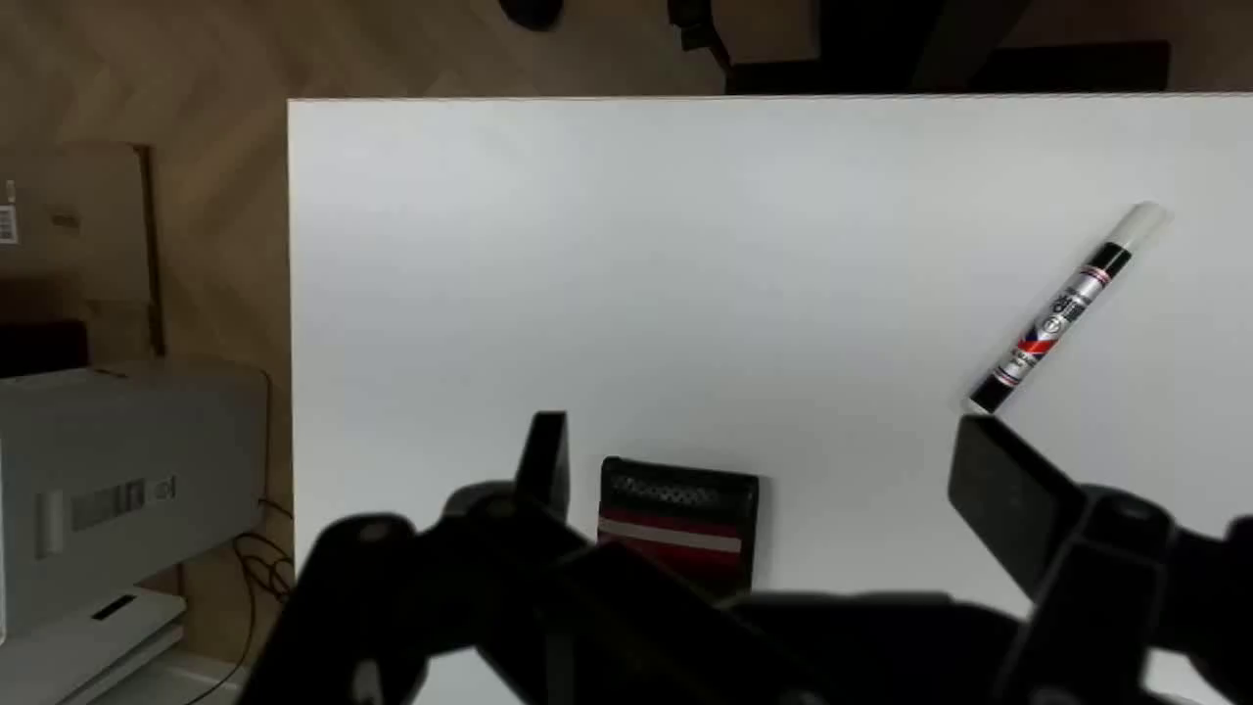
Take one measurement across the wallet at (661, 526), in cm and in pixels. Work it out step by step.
Real span ≈ 10.5 cm
Endpoints: (598, 518), (755, 538)
Apparent span = √((755 - 598)² + (538 - 518)²) = 158 px
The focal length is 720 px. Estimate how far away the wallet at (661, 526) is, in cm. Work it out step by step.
Distance = focal length · real span / apparent span = 720 · 10.5 / 158 = 47.8 cm
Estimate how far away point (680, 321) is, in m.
0.487
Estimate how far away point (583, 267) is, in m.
0.500
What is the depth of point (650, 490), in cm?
48.2
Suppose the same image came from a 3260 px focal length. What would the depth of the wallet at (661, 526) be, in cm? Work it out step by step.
Distance = focal length · real span / apparent span = 3260 · 10.5 / 158 = 216.6 cm
